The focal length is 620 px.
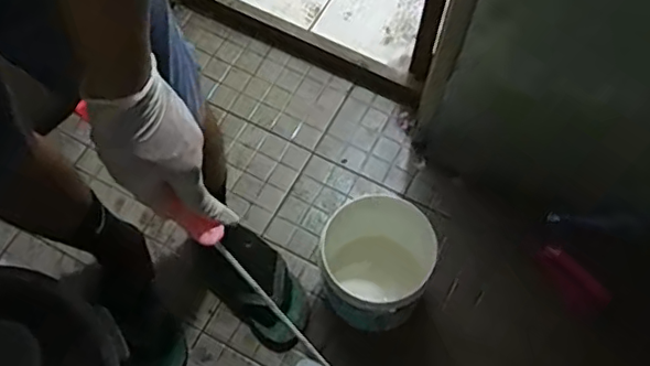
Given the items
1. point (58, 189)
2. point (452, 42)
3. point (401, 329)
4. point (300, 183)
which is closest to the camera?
point (58, 189)

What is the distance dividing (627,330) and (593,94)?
386 millimetres

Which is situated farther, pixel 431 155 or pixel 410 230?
pixel 431 155

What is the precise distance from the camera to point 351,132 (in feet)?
4.09

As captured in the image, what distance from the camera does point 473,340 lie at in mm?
1046

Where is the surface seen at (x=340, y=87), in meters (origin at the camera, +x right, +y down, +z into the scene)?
(0.033, -0.196, 1.283)

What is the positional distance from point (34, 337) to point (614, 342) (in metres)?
0.89

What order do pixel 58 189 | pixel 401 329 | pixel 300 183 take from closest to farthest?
pixel 58 189 < pixel 401 329 < pixel 300 183

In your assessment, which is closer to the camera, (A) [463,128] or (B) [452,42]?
(B) [452,42]

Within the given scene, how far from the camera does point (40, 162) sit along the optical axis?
2.788 ft

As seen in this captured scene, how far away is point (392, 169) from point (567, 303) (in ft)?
1.29

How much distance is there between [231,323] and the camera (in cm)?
108.2

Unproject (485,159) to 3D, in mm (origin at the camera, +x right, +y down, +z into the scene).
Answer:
(279, -41, 1086)

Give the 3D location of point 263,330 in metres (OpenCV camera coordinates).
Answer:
(-0.105, 0.252, 1.071)

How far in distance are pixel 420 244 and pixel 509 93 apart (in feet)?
0.87

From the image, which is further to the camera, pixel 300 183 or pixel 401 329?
pixel 300 183

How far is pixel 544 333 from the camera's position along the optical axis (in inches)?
40.83

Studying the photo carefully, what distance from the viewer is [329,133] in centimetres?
124.8

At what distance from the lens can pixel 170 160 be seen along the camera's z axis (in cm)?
47.8

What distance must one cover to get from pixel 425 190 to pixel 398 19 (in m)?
0.37

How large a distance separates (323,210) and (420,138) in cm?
24.2

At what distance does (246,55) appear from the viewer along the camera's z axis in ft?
4.31

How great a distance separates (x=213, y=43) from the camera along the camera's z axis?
1312mm
